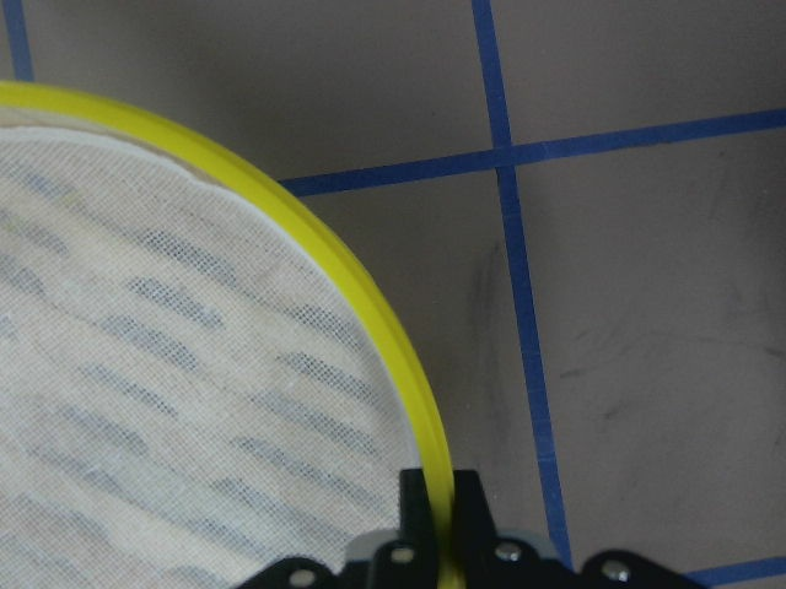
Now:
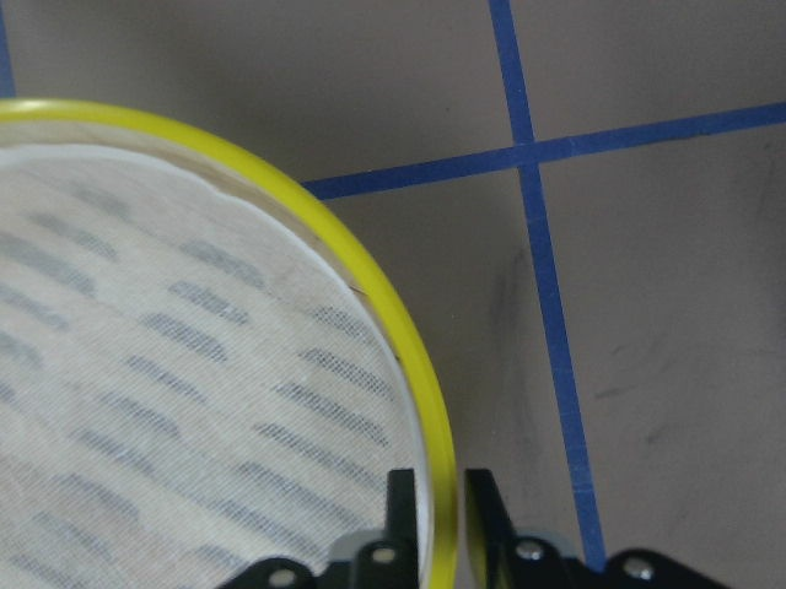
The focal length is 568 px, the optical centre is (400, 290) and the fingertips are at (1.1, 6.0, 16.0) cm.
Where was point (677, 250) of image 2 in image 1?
[637, 247]
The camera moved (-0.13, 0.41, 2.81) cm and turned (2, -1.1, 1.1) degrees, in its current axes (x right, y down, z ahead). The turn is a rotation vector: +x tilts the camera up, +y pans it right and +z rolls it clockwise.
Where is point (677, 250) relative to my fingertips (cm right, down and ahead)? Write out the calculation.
Same point in image 1: (637, 247)
Lens distortion: small
With the camera's turn undone = (637, 247) rotated by (-2, 1.1, -1.1) degrees = (649, 262)
Shift in x = 649 - 677 = -28 px
Pixels from centre = 649 - 400 = 249 px
Depth = (focal length * move right - pixels from centre * move ahead) / shift = (568 * (-0.13) - 249 * 2.81) / (-28) = (-73.84 - 699.69) / (-28) = -773.53 / (-28) = 27.6 cm
Right of the camera = (x - centre x) * depth / focal length = (677 - 400) * 27.6 / 568 = 13.5 cm
Down from the camera = (y - centre y) * depth / focal length = (250 - 290) * 27.6 / 568 = -1.9 cm
Offset = (right, down, depth) - fingertips = (13.5, -1.9, 27.6) - (1.1, 6.0, 16.0) = (12.4, -7.9, 11.6) cm
If I closed now, would that point be between the fingertips? no
